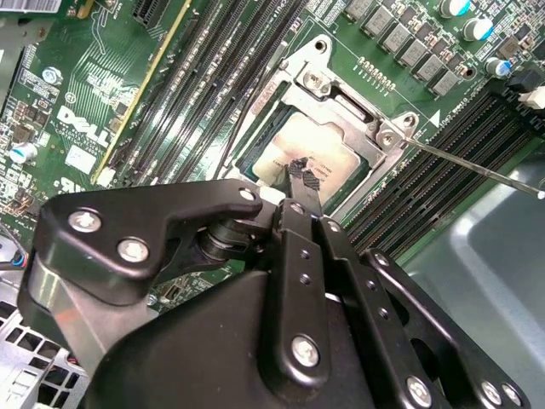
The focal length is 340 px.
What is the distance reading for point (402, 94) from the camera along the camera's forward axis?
0.16m

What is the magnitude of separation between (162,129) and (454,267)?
0.17 metres

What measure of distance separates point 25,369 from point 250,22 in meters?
0.24

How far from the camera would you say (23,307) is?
77 mm

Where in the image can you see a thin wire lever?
(477, 168)

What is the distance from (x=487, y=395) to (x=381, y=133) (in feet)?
0.37

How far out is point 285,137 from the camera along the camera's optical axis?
0.526ft

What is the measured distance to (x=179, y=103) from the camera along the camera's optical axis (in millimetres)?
158

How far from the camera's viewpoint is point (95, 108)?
0.533 feet

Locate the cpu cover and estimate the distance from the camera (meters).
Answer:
[348, 106], 0.155 meters

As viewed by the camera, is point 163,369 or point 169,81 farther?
point 169,81

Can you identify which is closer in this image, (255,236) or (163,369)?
(163,369)

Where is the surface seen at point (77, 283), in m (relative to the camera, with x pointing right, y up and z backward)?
(-0.039, -0.016, -0.067)

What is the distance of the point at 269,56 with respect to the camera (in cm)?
14.9

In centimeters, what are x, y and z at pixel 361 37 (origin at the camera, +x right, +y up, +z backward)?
(3.9, 7.1, -14.6)

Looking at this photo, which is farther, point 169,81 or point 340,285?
point 169,81

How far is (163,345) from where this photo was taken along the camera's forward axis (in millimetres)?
59

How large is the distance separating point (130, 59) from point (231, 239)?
0.328 ft

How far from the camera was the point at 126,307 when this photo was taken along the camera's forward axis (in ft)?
0.23
